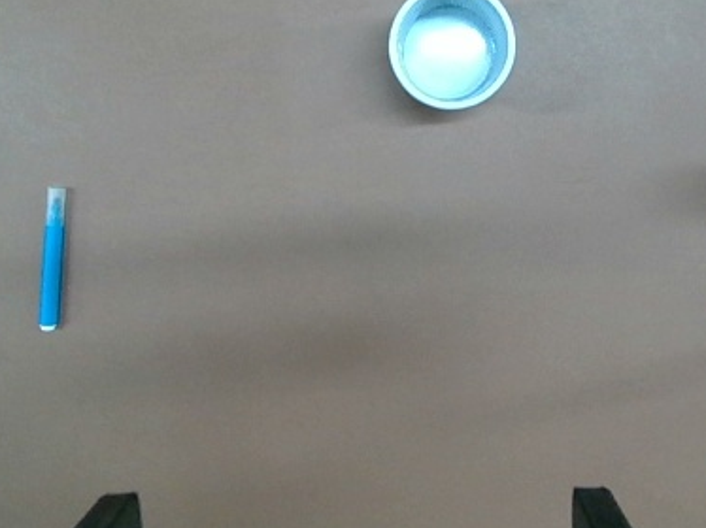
point (448, 23) range from camera ... 0.590m.
depth to point (699, 440) ... 0.646m.
distance camera to point (697, 423) ... 0.643m.
point (304, 383) observed depth ... 0.678m.
point (51, 89) z distance from camera ... 0.649m.
point (420, 487) depth from viewpoint ... 0.686m.
Euclidean distance point (697, 423) to point (304, 383) ... 0.358m.
lens-to-point (44, 355) distance ... 0.702m.
